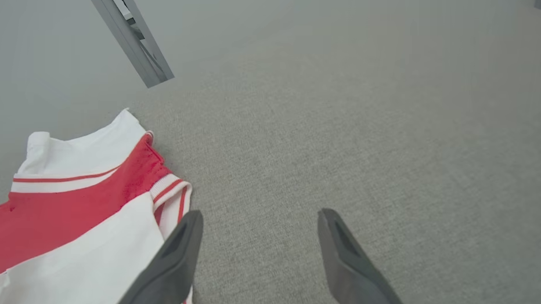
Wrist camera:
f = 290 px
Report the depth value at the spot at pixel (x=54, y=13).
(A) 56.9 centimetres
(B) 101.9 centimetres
(A)
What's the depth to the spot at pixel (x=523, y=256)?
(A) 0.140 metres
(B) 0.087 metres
(A)
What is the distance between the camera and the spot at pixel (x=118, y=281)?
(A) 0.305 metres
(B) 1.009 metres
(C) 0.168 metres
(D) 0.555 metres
(C)
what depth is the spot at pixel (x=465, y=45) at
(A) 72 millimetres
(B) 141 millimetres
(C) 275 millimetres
(C)
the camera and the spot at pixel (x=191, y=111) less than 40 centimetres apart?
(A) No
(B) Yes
(B)
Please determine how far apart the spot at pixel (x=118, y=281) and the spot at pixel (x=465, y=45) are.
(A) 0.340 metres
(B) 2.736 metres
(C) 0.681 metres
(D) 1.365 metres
(A)
